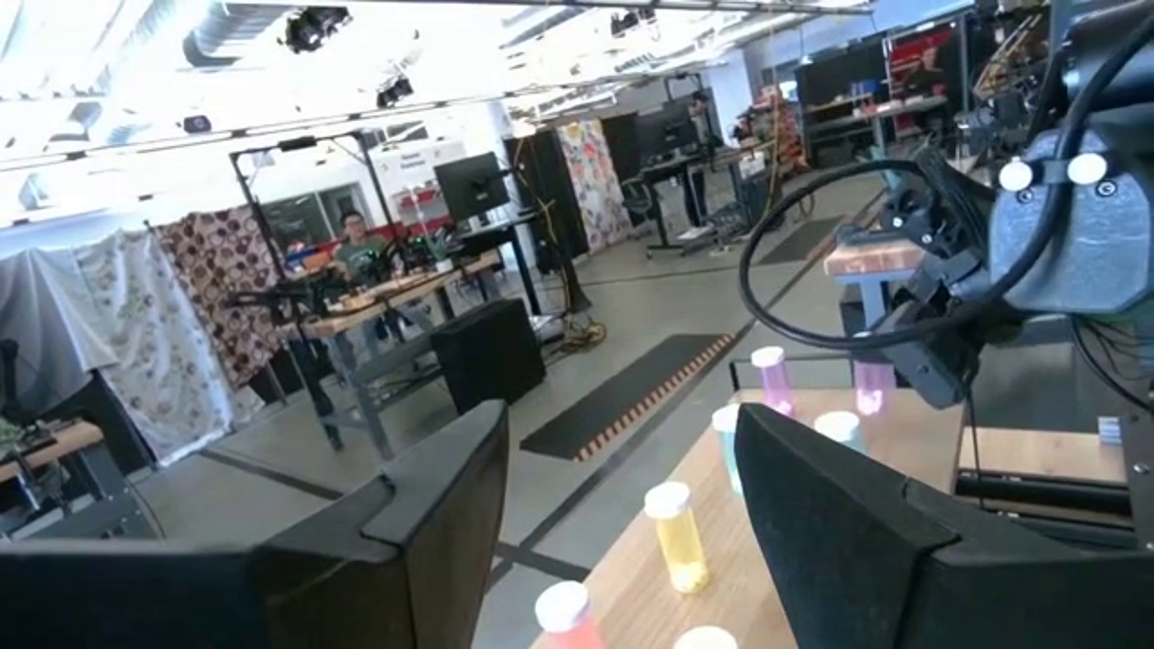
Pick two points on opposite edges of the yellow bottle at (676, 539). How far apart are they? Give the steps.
Actual span ~ 6.8 cm
Opposite edges: (663, 483), (689, 592)
Apparent span = sqrt((689 - 663)**2 + (592 - 483)**2) = 112 px
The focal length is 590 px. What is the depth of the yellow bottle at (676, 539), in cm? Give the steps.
Distance = focal length * actual span / apparent span = 590 * 6.8 / 112 = 35.8 cm
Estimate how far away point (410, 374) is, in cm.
413.9
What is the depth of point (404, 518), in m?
0.06
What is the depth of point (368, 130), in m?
4.64
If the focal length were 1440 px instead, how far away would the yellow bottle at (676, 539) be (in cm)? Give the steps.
Distance = focal length * actual span / apparent span = 1440 * 6.8 / 112 = 87.4 cm
